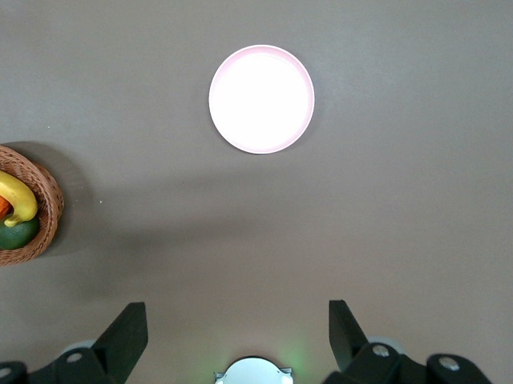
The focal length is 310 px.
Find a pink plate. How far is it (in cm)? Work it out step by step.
Location: (260, 98)
Endpoints: (261, 45), (261, 153)
Size in the image = 153 − 45 = 108 px
Physical size ≈ 19.7 cm
Depth = focal length × physical size / size in the image = 310 × 19.7 / 108 = 56.5 cm
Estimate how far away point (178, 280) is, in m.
0.689
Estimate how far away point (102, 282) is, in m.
0.695
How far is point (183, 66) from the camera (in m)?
0.584
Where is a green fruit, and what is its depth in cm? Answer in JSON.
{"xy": [17, 236], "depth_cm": 59.9}
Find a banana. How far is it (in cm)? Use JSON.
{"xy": [14, 191], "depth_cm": 55.9}
